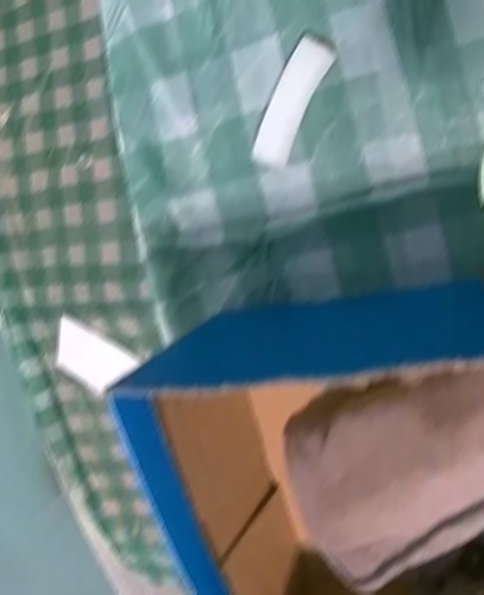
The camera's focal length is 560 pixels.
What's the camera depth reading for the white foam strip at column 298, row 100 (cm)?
26.3 centimeters
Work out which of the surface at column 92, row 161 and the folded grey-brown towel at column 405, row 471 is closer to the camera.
the folded grey-brown towel at column 405, row 471
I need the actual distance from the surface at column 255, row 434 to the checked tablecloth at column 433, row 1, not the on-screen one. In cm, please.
26.8 centimeters
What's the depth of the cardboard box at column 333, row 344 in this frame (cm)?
21.9 centimeters
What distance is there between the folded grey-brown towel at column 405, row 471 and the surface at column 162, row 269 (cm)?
18.4 centimeters
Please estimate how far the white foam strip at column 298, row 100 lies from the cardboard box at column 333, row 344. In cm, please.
12.5 centimeters
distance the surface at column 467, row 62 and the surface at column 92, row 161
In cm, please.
63.7 centimeters
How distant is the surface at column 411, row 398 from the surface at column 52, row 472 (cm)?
86.6 centimeters
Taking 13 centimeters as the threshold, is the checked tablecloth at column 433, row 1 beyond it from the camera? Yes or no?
yes
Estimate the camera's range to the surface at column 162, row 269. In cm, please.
34.3 centimeters
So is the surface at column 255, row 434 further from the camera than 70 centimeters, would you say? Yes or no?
no
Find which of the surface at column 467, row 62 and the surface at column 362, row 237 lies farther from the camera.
the surface at column 362, row 237
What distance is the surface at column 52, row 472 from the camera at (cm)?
95.0 centimeters
